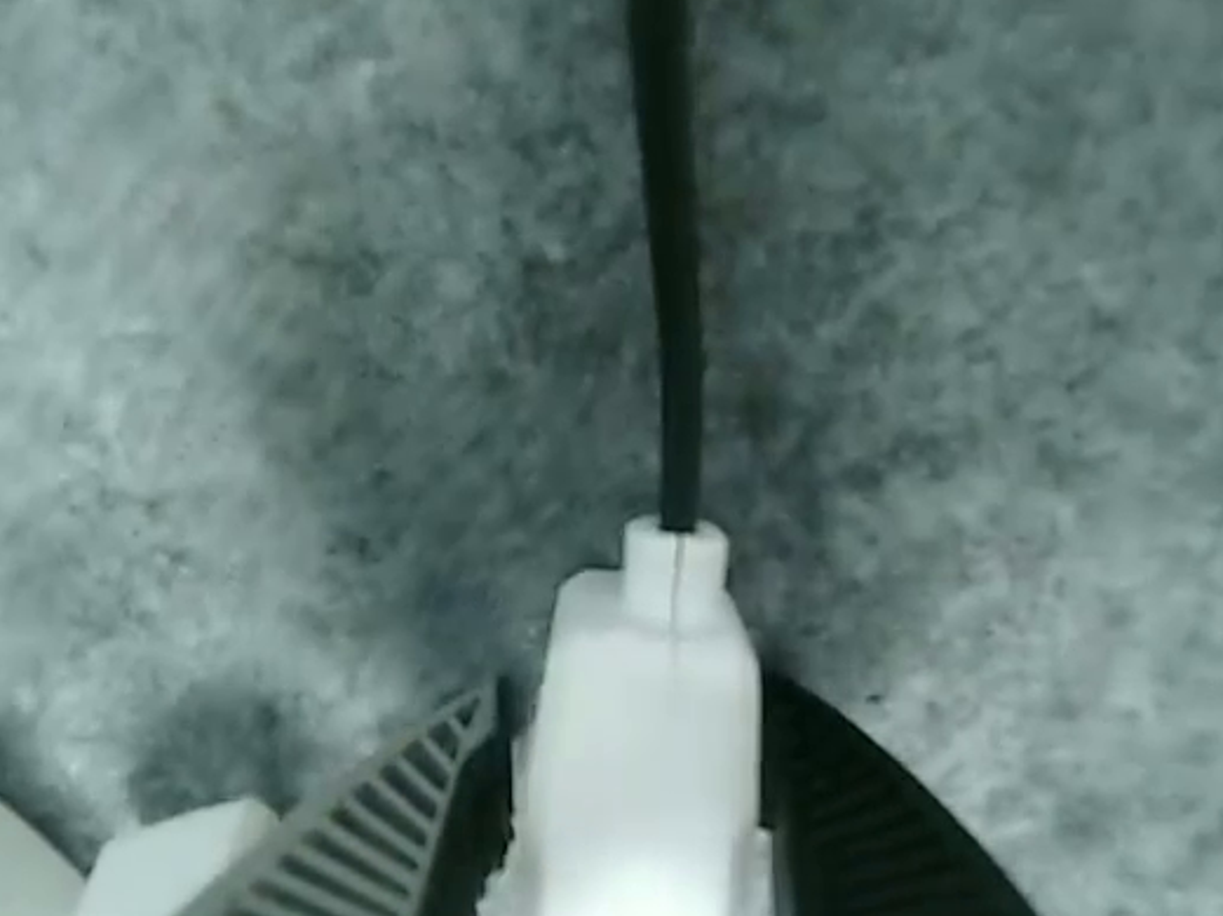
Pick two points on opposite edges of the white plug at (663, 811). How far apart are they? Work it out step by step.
Actual size ≈ 2.3 cm
Edges: (525, 804), (759, 817)
Apparent size = √((759 − 525)² + (817 − 804)²) = 234 px
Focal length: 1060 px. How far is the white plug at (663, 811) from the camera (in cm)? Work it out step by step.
Distance = focal length × actual size / apparent size = 1060 × 2.3 / 234 = 10.4 cm
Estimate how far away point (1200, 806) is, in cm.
12.8
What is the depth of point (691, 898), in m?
0.104
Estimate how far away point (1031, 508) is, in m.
0.112
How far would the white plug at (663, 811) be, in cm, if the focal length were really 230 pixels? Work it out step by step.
Distance = focal length × actual size / apparent size = 230 × 2.3 / 234 = 2.3 cm
